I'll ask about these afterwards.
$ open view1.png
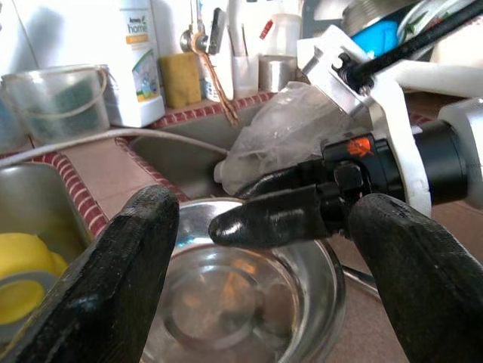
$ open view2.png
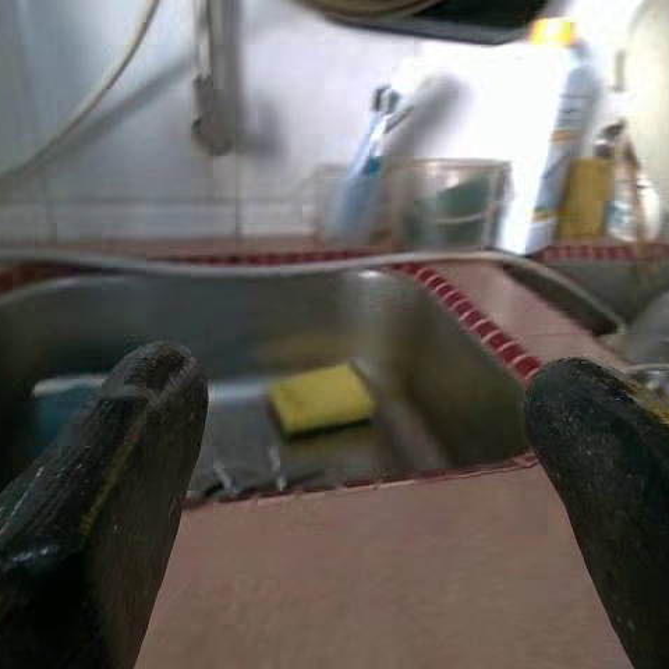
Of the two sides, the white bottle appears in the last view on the right.
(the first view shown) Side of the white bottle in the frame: left.
